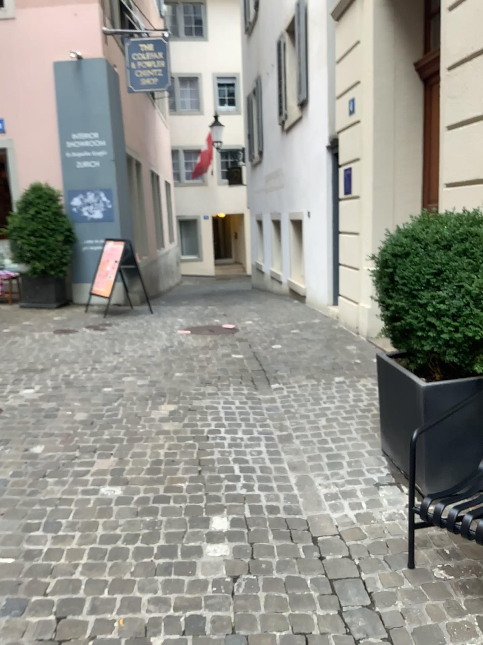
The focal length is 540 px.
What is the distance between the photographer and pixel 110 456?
3.18m

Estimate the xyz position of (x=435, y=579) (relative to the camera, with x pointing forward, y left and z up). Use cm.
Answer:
(217, -78, -106)

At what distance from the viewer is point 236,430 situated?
355cm

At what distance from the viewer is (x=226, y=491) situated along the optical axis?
2.82 metres

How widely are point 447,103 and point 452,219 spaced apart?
4.64ft

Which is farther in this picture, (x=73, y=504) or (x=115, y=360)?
(x=115, y=360)

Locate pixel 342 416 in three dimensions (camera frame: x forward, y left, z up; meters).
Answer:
(3.72, -0.70, -0.69)

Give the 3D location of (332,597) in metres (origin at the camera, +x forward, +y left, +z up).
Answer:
(2.11, -0.36, -1.09)

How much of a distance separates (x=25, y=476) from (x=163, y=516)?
88 centimetres

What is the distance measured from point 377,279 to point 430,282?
0.32 meters

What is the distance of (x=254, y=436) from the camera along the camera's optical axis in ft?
11.4

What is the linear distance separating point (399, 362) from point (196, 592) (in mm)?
1528

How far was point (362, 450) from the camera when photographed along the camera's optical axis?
321cm

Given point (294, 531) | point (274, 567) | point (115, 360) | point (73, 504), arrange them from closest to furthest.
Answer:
point (274, 567) → point (294, 531) → point (73, 504) → point (115, 360)

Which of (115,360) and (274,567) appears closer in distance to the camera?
(274,567)

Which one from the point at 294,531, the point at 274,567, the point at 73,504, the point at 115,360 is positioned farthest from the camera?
the point at 115,360

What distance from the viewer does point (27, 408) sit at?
3863 mm

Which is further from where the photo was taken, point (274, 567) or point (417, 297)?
point (417, 297)

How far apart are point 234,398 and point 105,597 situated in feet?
6.96

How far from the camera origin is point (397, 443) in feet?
9.36

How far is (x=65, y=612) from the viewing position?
2010 millimetres

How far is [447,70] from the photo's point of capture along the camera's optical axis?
353 centimetres

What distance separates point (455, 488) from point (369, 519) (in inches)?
18.2
